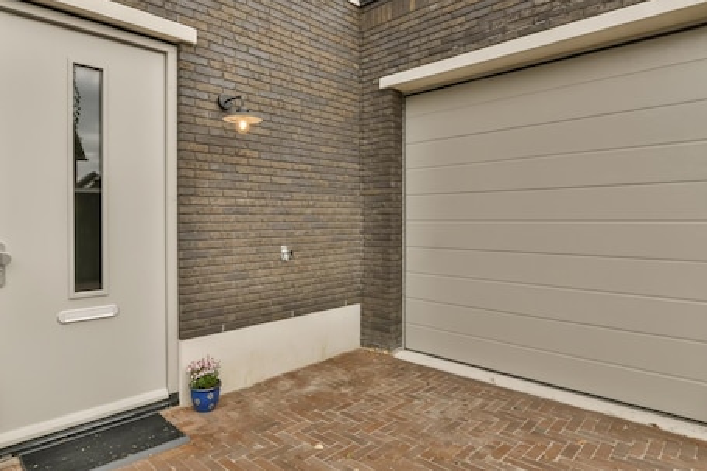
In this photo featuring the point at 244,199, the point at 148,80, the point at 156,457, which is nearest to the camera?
the point at 156,457

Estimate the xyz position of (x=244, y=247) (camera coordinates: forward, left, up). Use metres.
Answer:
(4.20, 1.07, -0.11)

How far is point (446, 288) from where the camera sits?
4.95 m

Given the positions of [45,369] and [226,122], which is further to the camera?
[226,122]

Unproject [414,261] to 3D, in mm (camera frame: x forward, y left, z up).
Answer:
(5220, -672, -296)

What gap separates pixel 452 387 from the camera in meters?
4.31

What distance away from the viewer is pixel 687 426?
11.9 ft

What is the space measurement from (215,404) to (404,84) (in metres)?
3.78

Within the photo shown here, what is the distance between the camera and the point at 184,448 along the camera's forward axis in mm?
3050

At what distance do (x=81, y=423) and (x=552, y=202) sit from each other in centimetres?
432

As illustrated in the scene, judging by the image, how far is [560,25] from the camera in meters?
3.94

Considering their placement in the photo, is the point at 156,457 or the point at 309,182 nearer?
the point at 156,457

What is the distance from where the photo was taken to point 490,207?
462 cm

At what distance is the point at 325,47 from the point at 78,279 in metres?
3.52

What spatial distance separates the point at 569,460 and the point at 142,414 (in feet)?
10.2

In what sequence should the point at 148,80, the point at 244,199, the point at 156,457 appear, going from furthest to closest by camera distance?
the point at 244,199, the point at 148,80, the point at 156,457

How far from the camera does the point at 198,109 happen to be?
12.3ft

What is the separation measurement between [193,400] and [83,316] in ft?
3.71

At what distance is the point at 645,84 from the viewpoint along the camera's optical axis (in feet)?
12.4

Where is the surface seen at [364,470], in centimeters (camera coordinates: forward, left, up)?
(288, -5, -148)

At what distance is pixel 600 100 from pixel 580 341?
2.10m

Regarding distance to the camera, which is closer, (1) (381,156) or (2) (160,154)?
(2) (160,154)

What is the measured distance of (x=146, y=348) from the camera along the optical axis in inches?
139
